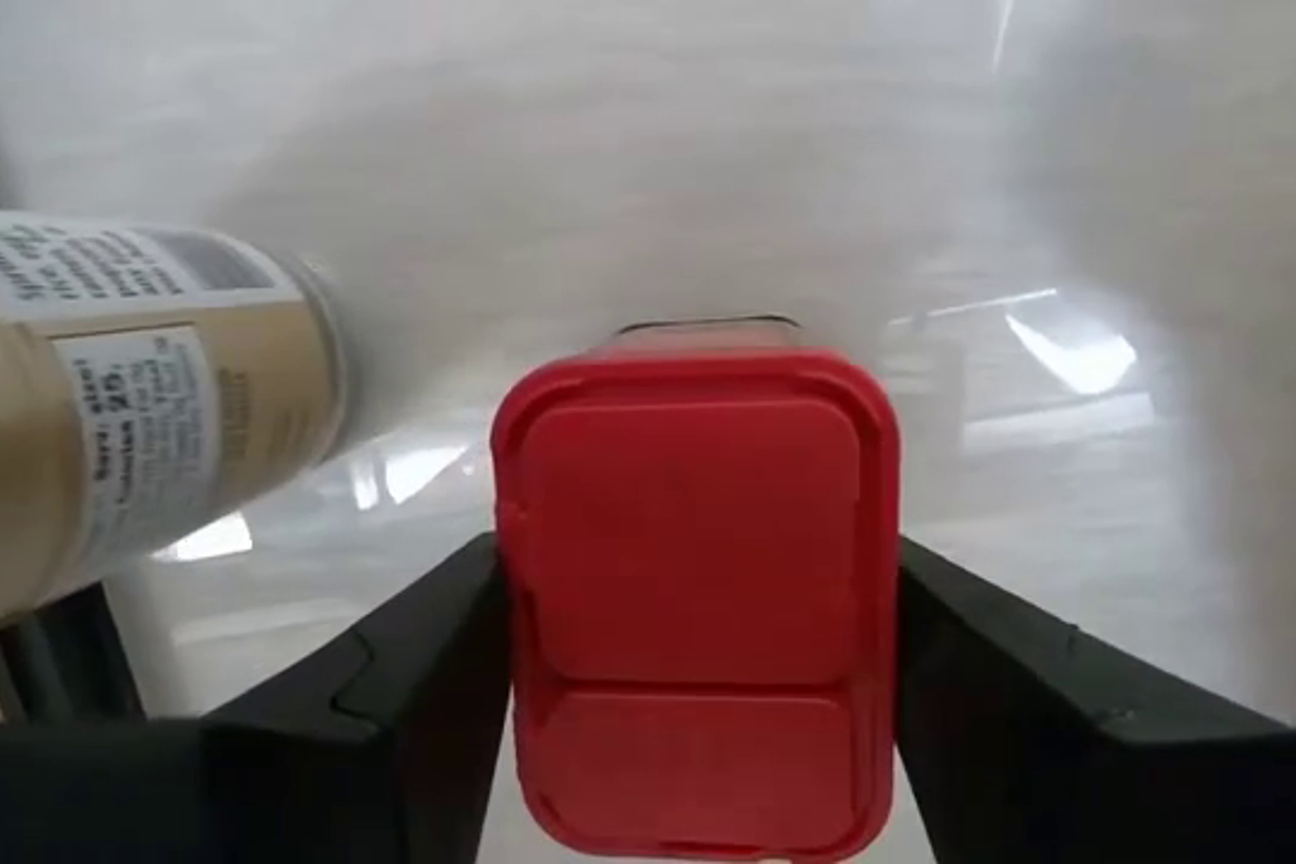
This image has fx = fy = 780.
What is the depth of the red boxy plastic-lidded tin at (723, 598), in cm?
8.7
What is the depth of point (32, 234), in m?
0.106
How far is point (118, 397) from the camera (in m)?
0.102
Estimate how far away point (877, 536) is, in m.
0.084
